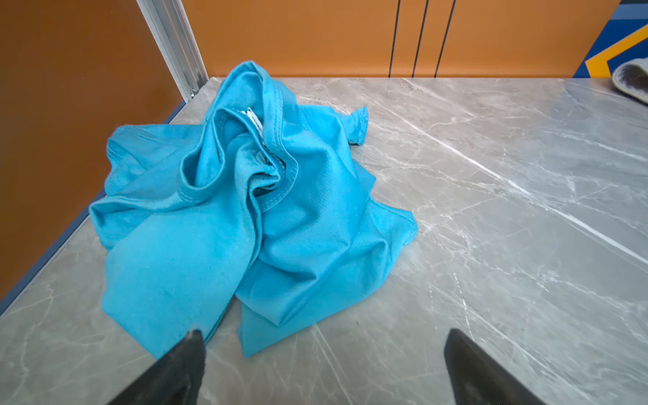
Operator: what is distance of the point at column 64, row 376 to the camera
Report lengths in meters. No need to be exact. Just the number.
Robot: 0.15
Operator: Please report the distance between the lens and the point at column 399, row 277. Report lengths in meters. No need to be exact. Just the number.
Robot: 0.18
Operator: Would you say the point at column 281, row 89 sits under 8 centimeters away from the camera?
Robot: Nope
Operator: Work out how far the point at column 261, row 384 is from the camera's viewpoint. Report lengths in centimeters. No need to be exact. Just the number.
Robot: 14
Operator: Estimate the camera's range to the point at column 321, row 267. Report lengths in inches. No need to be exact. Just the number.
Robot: 6
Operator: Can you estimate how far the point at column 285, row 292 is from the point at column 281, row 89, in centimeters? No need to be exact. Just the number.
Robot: 12
